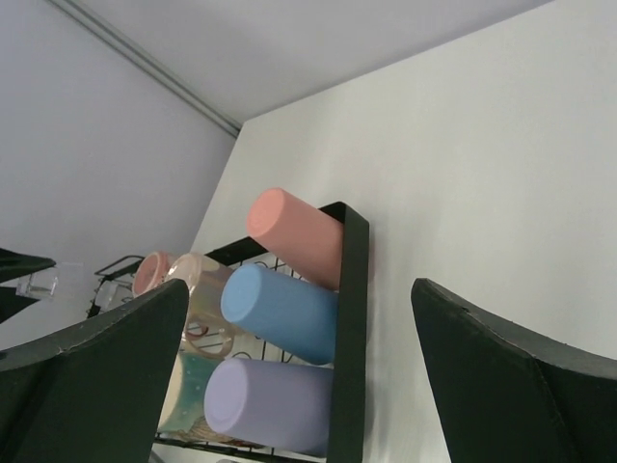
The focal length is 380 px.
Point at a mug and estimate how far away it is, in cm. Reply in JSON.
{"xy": [271, 404], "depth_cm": 30.8}
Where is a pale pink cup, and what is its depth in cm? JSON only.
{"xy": [294, 231], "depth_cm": 39.0}
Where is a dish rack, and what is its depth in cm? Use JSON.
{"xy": [345, 443], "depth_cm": 33.1}
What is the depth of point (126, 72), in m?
0.801
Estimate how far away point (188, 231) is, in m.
0.897
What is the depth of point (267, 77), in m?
0.763
